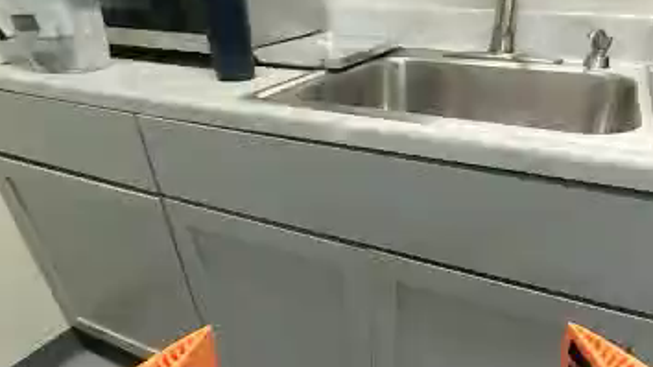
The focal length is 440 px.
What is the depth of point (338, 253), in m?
0.73
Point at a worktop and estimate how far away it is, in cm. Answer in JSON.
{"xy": [194, 98], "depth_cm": 73.7}
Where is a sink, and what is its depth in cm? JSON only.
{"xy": [517, 98], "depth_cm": 94.7}
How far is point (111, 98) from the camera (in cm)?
78.5
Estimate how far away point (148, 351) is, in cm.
116.6
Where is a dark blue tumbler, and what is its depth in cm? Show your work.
Pixel: (225, 28)
Endpoints: (206, 30), (250, 25)
Size in the image = √((250 − 206)² + (30 − 25)²) = 44 px
Physical size ≈ 7.6 cm
Depth = focal length × physical size ÷ size in the image = 440 × 7.6 ÷ 44 = 76.0 cm
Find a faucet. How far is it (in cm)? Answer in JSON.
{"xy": [511, 0], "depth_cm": 87.9}
